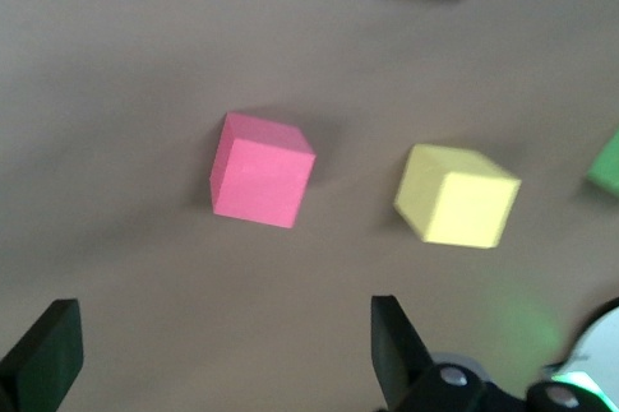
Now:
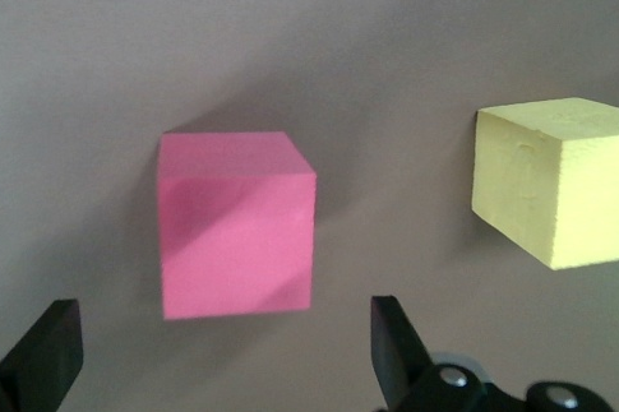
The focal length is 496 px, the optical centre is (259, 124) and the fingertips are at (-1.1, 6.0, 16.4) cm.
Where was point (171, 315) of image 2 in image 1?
[218, 212]
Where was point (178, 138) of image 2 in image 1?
[237, 116]
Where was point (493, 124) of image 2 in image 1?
[420, 154]
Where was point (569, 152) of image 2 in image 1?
[450, 179]
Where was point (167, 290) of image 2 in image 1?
[219, 198]
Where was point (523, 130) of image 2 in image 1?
[433, 161]
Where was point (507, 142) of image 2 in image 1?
[423, 166]
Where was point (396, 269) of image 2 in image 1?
[342, 226]
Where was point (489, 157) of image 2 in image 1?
[412, 173]
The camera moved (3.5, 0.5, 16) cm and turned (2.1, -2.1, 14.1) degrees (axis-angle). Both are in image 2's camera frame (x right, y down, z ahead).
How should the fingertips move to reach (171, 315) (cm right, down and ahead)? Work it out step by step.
Match in image 1: (218, 212)
Lens distortion: small
With the camera's turn undone = (218, 212) rotated by (-2.1, 2.1, -14.1) degrees = (261, 236)
Parallax in x = 261 - 171 = 90 px
Pixels from centre = 261 - 259 = 2 px
Depth = (focal length · move right - pixels from centre · move ahead) / parallax = (496 · 3.5 - 2 · 16) / 90 = (1736 - 32) / 90 = 1704 / 90 = 18.9 cm
Right of the camera = (x - centre x) · depth / focal length = (171 - 259) · 18.9 / 496 = -3.4 cm
Down from the camera = (y - centre y) · depth / focal length = (315 - 124) · 18.9 / 496 = 7.3 cm
From the fingertips = (right, down, depth) - fingertips = (-3.4, 7.3, 18.9) - (-1.1, 6.0, 16.4) = (-2.3, 1.3, 2.5) cm
If I closed now, would that point be between the fingertips? no
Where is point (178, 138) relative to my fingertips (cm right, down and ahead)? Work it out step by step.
Match in image 1: (237, 116)
Lens distortion: small
With the camera's turn undone = (237, 116) rotated by (-2.1, 2.1, -14.1) degrees = (256, 137)
Parallax in x = 256 - 178 = 78 px
Pixels from centre = 256 - 259 = -3 px
Depth = (focal length · move right - pixels from centre · move ahead) / parallax = (496 · 3.5 - (-3) · 16) / 78 = (1736 - (-48)) / 78 = 1784 / 78 = 22.9 cm
Right of the camera = (x - centre x) · depth / focal length = (178 - 259) · 22.9 / 496 = -3.7 cm
Down from the camera = (y - centre y) · depth / focal length = (138 - 124) · 22.9 / 496 = 0.6 cm
From the fingertips = (right, down, depth) - fingertips = (-3.7, 0.6, 22.9) - (-1.1, 6.0, 16.4) = (-2.6, -5.4, 6.5) cm
If I closed now, would that point be between the fingertips? no
